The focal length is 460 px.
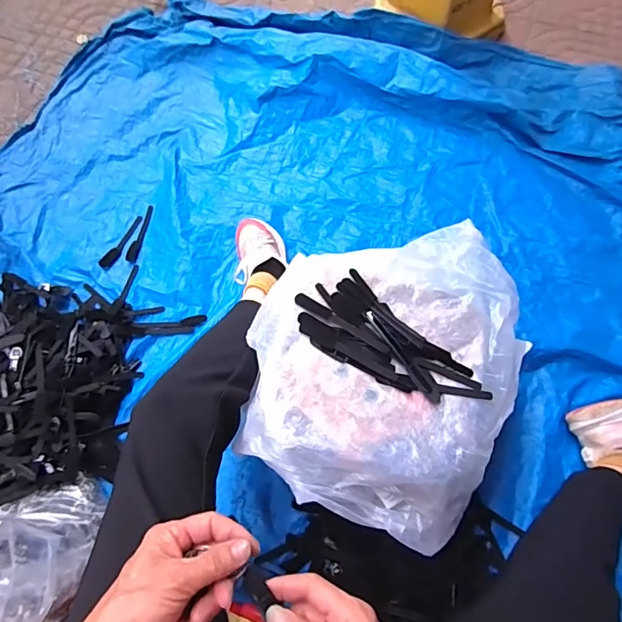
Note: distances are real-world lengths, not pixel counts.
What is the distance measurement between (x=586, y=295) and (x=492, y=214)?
0.25 meters

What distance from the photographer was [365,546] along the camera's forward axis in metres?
0.71

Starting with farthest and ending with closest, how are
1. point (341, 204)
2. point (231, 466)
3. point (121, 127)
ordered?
point (121, 127) > point (341, 204) > point (231, 466)

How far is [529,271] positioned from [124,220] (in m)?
0.87

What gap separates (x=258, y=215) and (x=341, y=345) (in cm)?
47.5

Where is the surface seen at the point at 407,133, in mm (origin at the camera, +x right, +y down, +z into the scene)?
(233, -427, 1103)

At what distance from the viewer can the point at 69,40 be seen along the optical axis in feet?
4.25

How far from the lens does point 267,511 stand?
2.487ft

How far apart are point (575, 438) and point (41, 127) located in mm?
1340

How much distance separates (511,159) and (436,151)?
17.2 centimetres

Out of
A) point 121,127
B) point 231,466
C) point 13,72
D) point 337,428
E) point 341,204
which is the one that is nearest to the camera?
point 337,428

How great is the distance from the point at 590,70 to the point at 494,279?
2.804ft

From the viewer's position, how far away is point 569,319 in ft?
2.93

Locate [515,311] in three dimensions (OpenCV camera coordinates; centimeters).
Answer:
(29.0, 0.0, 65.1)

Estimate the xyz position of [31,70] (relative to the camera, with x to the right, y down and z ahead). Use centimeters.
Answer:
(-75.5, -64.8, 123.6)

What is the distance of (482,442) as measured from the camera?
56.1cm

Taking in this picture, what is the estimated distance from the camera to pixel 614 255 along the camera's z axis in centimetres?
96.0

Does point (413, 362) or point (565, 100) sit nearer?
point (413, 362)

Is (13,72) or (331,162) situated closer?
(331,162)

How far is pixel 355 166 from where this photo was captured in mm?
1059

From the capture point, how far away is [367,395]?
588mm

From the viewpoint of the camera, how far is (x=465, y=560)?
0.69 meters
